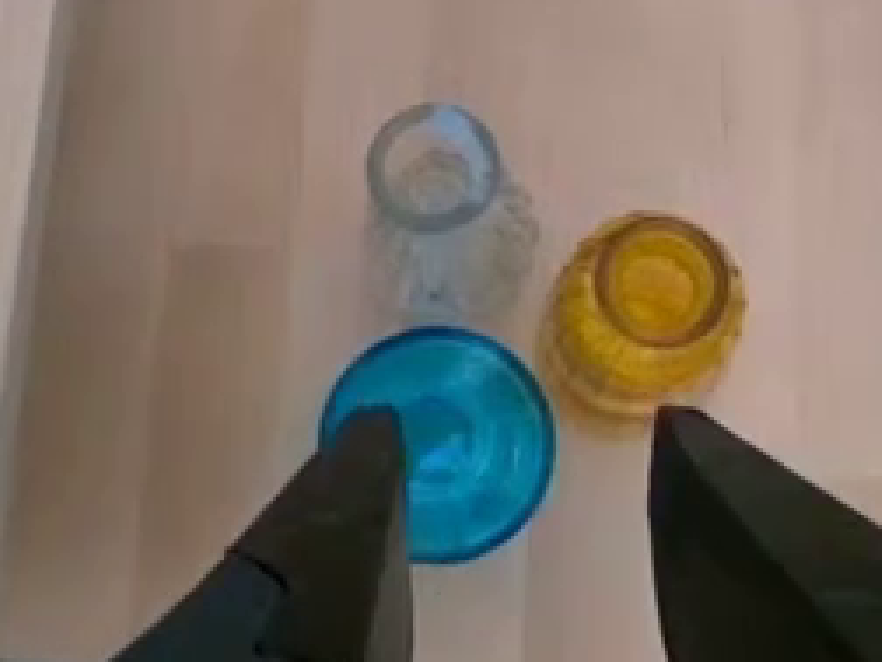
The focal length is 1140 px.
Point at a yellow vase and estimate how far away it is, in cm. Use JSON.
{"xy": [649, 295], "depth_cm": 31.4}
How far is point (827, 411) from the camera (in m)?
0.405
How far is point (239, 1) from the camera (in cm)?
46.2
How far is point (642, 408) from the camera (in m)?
0.349
